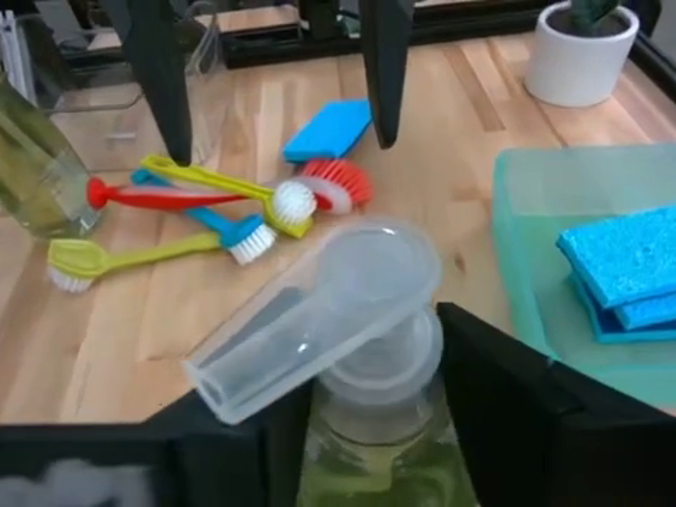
1. Please tell me the depth of the point at (442, 249) as seen from the camera.
38.6cm
2. Find the depth of the point at (261, 328).
6.5cm
3. How far is the point at (442, 249) from the point at (117, 338)?
27.1cm
